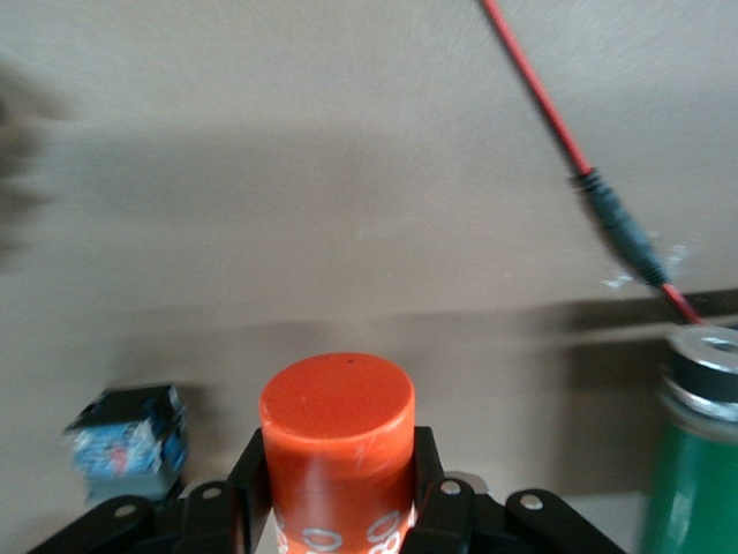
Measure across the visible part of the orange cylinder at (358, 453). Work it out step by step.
True span ≈ 4.3 cm
Opposite edges: (264, 453), (412, 453)
Apparent span = 412 − 264 = 148 px
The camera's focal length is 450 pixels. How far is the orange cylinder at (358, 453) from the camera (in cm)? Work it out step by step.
Distance from the camera = focal length × true span / apparent span = 450 × 4.3 / 148 = 13.1 cm
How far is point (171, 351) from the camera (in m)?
0.199
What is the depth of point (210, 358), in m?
0.201
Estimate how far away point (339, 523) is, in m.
0.124
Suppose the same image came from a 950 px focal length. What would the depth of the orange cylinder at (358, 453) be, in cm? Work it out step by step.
Distance from the camera = focal length × true span / apparent span = 950 × 4.3 / 148 = 27.6 cm
